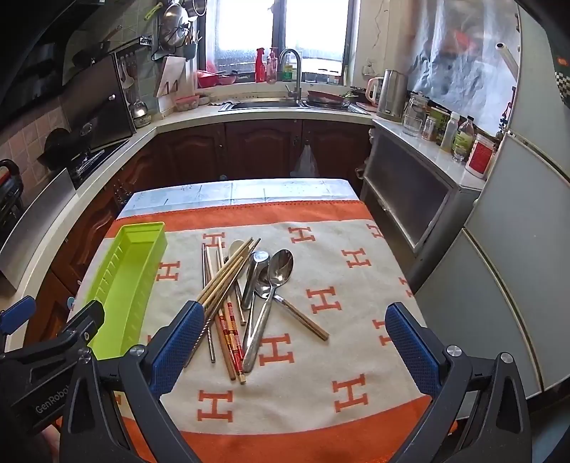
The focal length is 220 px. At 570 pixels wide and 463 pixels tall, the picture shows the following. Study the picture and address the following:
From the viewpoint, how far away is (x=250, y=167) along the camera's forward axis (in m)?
1.06

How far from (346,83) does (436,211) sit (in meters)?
1.26

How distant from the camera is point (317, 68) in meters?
1.19

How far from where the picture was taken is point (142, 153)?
71.7cm

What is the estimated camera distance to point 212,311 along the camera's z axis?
302 mm

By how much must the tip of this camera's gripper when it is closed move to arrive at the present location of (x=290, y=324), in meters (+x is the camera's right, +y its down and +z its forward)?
(-0.008, 0.081, 0.176)

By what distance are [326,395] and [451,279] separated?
0.59 meters

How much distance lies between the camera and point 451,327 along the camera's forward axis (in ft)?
1.80

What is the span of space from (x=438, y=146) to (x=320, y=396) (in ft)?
3.35

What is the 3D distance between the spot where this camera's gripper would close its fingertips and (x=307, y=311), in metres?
0.20

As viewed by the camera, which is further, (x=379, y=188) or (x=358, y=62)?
(x=358, y=62)

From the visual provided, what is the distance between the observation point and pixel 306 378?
0.25 metres

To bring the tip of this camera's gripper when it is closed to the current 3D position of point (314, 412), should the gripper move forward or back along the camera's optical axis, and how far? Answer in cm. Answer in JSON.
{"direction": "forward", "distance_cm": 8.6}

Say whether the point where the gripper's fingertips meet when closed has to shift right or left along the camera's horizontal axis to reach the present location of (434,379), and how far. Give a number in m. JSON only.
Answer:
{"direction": "right", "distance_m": 0.051}

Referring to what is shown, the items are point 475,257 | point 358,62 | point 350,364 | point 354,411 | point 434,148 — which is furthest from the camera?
point 358,62

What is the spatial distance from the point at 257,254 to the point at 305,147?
2.720 feet

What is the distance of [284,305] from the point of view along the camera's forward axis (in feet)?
1.07

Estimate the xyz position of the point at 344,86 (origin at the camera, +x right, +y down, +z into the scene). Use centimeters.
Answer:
(35.8, -114.4, 124.7)

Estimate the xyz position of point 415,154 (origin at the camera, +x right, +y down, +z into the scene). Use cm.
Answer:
(44.5, -33.4, 67.1)

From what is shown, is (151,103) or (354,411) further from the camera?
(151,103)

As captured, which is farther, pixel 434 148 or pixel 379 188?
pixel 379 188

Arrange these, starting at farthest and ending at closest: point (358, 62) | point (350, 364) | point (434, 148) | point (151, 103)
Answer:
point (358, 62) > point (151, 103) > point (434, 148) > point (350, 364)

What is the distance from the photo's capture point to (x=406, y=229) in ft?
2.65

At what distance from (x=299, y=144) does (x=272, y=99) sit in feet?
1.69

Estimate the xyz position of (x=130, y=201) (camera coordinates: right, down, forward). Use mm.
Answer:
(-499, -132, 518)

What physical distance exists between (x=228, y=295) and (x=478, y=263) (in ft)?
2.12

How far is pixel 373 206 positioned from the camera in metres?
1.08
